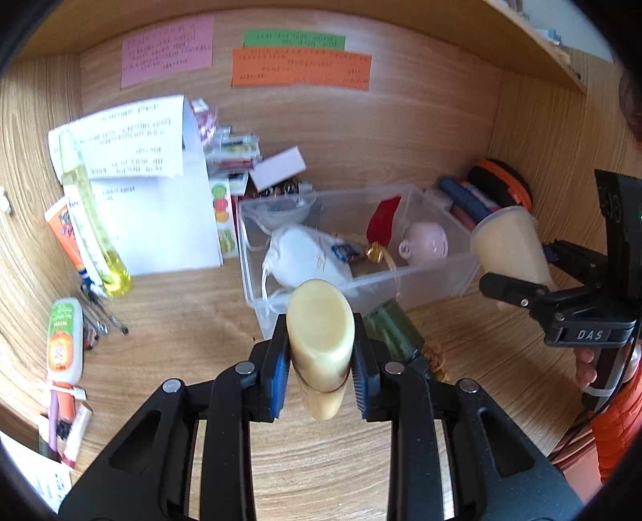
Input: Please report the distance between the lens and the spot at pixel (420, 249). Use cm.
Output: 28.0 centimetres
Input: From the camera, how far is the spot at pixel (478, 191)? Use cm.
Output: 39.8 centimetres
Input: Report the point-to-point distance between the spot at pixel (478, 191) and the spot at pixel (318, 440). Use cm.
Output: 48.0 centimetres
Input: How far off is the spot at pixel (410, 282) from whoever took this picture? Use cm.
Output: 22.1 centimetres
